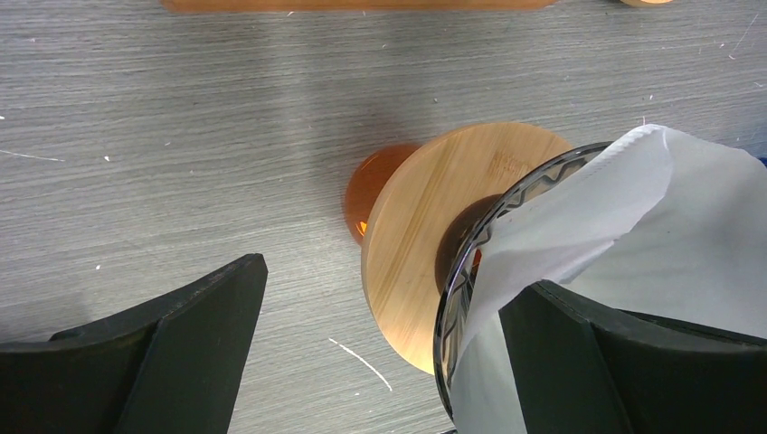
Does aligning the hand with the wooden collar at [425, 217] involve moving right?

yes

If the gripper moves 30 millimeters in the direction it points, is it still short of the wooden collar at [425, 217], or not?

no

